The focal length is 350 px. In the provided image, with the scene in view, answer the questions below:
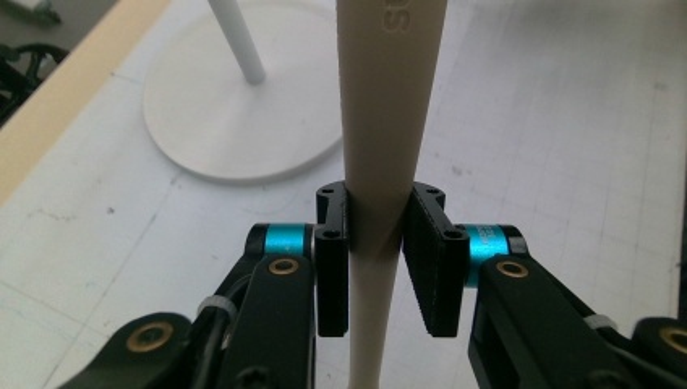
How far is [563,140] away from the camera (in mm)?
290

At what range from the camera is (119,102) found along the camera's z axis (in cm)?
33.1

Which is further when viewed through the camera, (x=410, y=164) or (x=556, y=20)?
(x=556, y=20)

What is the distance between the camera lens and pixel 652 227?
0.256 metres

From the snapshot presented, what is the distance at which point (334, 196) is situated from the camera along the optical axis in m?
0.103

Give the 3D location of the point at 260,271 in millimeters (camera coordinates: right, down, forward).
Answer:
(-16, 15, 68)

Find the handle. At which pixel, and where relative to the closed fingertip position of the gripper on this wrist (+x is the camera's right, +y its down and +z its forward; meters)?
(381, 162), offset (0.000, -0.015, -0.027)

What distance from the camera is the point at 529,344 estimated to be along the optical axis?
0.052m

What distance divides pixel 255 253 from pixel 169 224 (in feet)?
0.746

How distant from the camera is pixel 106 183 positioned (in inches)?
11.63

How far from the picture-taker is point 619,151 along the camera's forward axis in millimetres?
283

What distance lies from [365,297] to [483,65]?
0.270 meters

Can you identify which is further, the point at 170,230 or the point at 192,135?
the point at 192,135

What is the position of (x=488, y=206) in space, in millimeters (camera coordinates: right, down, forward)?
(111, 9, 270)

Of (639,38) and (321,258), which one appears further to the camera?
(639,38)

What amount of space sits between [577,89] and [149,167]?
0.379m

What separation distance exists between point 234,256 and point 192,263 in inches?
1.27

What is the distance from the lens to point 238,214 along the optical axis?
0.278m
